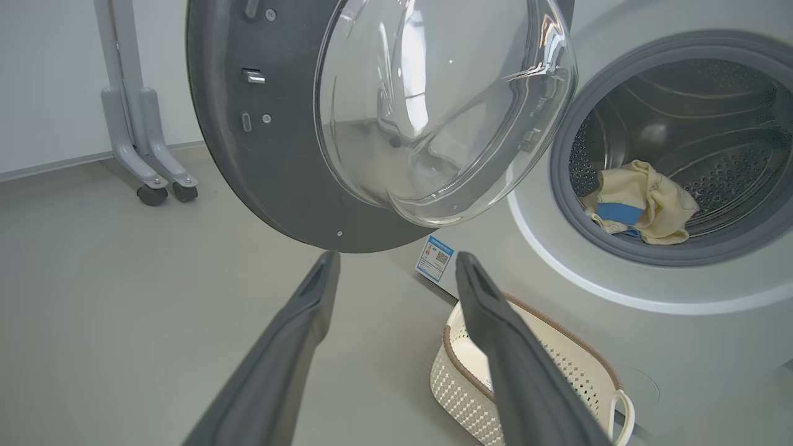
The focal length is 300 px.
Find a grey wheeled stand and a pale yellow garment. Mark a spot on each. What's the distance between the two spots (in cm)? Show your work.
Grey wheeled stand: at (152, 194), depth ≈ 72.2 cm
Pale yellow garment: at (634, 186), depth ≈ 51.5 cm
Offset in the image plane ≈ 101.2 cm
Depth offset = 72.2 - 51.5 = 20.7 cm
Straight-line distance = √(offset in the image plane² + depth offset²) = √(101.2² + 20.7²) = 103.3 cm
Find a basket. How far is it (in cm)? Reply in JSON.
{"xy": [461, 384], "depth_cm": 45.0}
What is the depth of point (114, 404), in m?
0.41
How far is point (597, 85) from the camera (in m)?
0.44
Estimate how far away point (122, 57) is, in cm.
65.1
